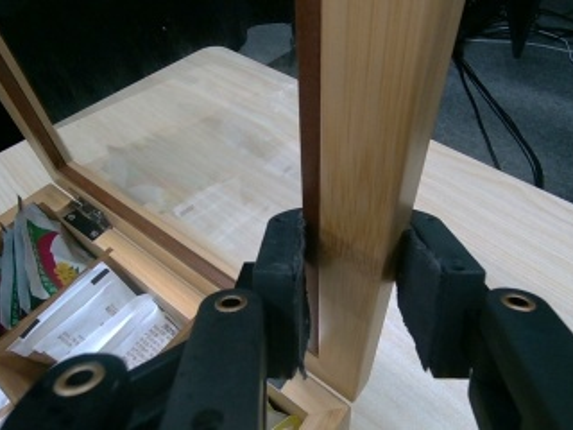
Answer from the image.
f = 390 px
<question>what is distance of the point at <341, 364> to the camera
(in centimetres)</question>
<answer>13.0</answer>
<question>How far does the point at <518, 99> lie from the point of view of this shot? (in centimetres)</question>
<answer>137.0</answer>
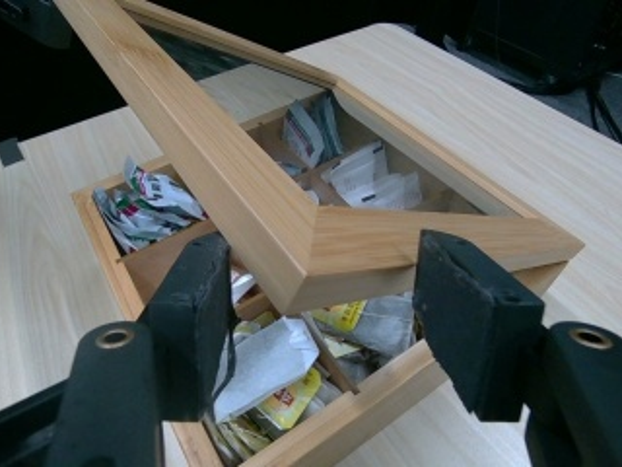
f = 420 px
<question>what is distance of the point at <490, 117> to the camera
(in centimetres)</question>
<answer>47.0</answer>
<question>How far does the point at <477, 327> lie from the point of view of this shot? (in centimetres)</question>
<answer>7.3</answer>
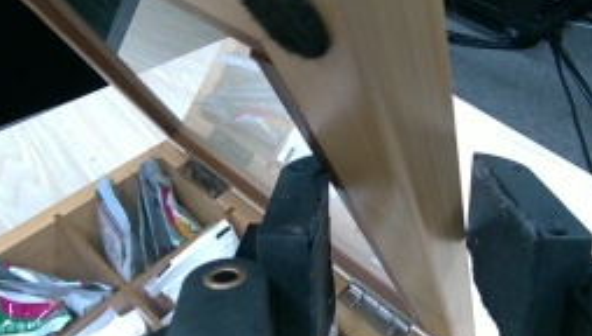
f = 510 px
<question>what is distance of the point at <8, 327> to the camera
(in centimetres)</question>
<answer>27.3</answer>
<question>How far does the point at <357, 316> lie from the point of view of this shot? (in centimetres)</question>
<answer>24.8</answer>
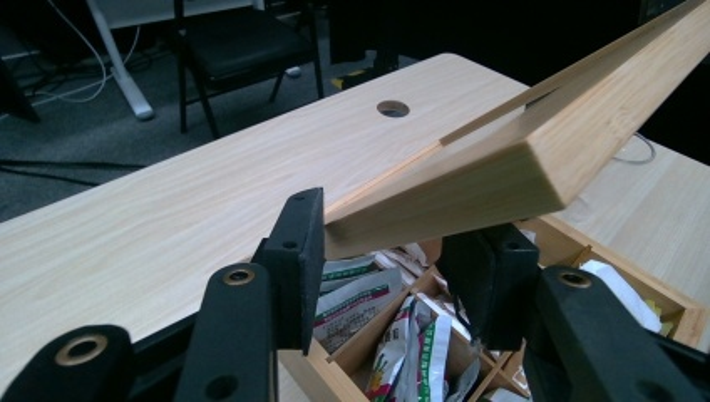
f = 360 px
<question>what is distance of the point at <591, 193> to the camera
(in centimetres)</question>
<answer>43.9</answer>
<question>How far does the point at <630, 193> lie from the point of view of this shot? (in centimetres)</question>
<answer>44.3</answer>
